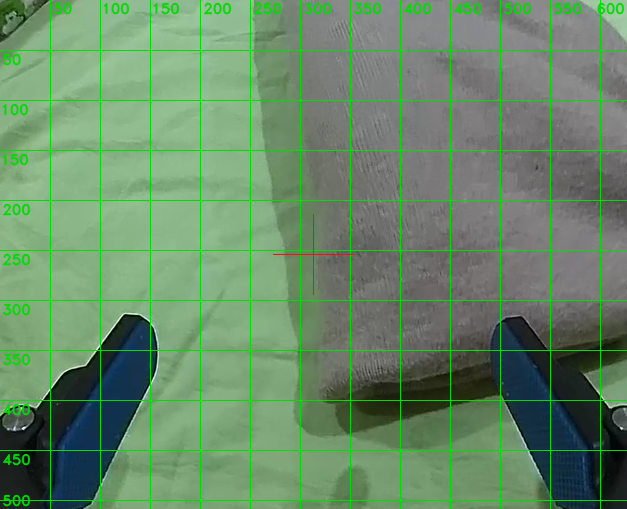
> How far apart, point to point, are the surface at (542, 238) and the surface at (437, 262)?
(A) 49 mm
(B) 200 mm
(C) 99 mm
A
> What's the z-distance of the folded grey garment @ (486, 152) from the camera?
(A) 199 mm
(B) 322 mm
A
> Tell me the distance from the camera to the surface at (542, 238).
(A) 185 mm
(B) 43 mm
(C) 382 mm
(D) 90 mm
A
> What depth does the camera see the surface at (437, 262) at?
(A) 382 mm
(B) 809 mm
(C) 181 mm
C
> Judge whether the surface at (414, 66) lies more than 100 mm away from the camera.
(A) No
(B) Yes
B
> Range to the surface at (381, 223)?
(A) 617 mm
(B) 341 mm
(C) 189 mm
C
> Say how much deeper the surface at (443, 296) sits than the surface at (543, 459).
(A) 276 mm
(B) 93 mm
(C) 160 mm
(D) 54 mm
B
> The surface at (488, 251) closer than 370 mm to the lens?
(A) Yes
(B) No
A
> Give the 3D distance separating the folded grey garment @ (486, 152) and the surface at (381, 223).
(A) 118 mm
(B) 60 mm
B
